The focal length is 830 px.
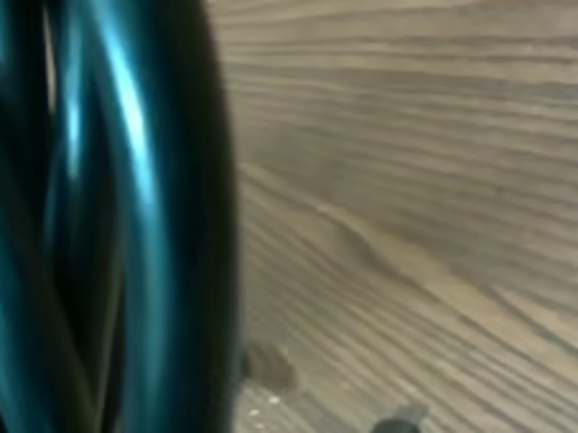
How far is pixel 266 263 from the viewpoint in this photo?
1.261 ft

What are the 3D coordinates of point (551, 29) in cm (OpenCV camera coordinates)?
(9.9, -7.3, 35.3)

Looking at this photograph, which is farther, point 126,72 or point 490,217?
point 490,217

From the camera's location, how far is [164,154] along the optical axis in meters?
0.055

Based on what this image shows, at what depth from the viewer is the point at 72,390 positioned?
65 millimetres

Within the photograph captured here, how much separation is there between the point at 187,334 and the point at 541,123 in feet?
0.983

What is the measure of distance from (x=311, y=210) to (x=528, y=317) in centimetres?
11.2

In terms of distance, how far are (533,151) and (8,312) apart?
294mm

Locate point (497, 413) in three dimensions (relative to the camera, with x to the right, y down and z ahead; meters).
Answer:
(0.069, 0.067, 0.297)

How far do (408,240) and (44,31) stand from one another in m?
0.290

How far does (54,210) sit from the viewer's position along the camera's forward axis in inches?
2.59

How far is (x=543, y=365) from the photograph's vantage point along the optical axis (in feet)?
0.972

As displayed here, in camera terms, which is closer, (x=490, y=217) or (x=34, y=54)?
(x=34, y=54)

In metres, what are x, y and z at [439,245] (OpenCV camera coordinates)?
(0.056, 0.012, 0.339)

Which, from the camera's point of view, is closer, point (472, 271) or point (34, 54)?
point (34, 54)

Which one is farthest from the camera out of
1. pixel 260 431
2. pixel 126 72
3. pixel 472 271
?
pixel 260 431

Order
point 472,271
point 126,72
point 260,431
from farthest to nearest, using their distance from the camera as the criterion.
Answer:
point 260,431, point 472,271, point 126,72

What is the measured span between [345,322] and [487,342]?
0.060 m

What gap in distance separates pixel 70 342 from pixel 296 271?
30.8 centimetres

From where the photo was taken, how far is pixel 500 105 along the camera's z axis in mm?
351

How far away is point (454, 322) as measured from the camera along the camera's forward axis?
320 mm

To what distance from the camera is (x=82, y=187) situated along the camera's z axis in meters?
0.065

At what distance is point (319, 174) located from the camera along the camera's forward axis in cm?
38.9
